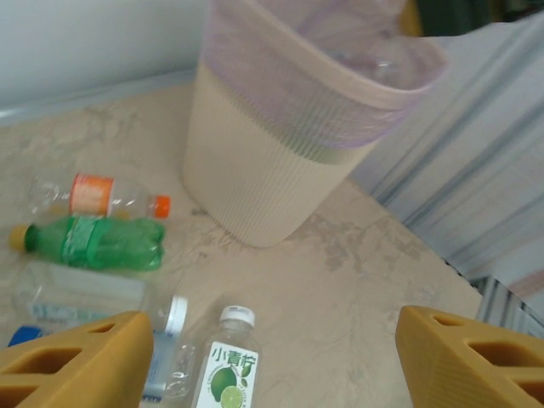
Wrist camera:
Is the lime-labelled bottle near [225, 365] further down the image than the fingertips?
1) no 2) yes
2
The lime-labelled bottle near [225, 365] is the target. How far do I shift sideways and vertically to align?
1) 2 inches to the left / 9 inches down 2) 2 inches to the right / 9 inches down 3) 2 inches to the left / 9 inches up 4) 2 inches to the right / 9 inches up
1
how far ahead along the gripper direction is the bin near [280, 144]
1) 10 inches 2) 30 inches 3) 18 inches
1
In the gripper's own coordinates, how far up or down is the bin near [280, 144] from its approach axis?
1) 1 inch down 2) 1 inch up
1
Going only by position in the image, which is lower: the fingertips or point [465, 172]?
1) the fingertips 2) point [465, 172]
1
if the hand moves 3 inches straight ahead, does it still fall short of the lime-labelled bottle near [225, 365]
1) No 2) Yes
2
